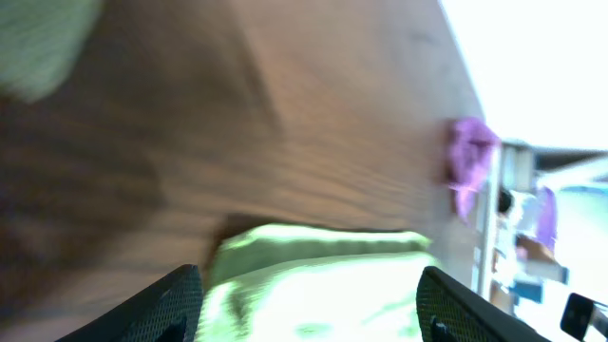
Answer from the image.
Prompt: The gripper should point straight at the green cloth seen at (311,284). How far must it move in each in-plane direction in cm?
Response: 0.4 centimeters to the right / 7.5 centimeters down

Prompt: Would moving the gripper 10 centimeters in its pointing direction leave it still before the green cloth seen at (311,284)? Yes or no?
Response: no

